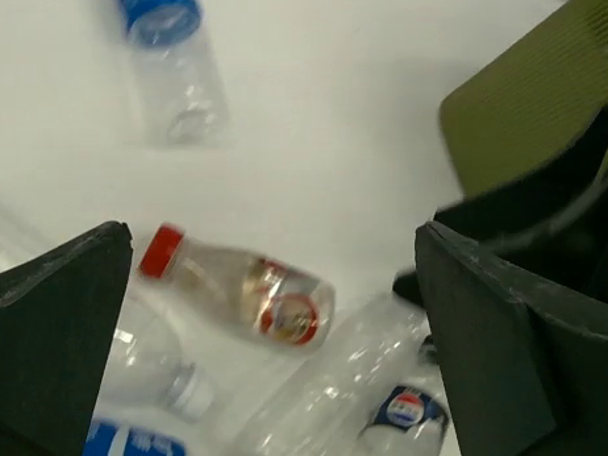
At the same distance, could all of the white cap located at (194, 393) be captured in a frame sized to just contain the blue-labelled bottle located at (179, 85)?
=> yes
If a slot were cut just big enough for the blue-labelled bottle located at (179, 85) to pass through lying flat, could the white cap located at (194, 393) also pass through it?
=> yes
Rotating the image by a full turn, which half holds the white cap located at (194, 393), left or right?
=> left
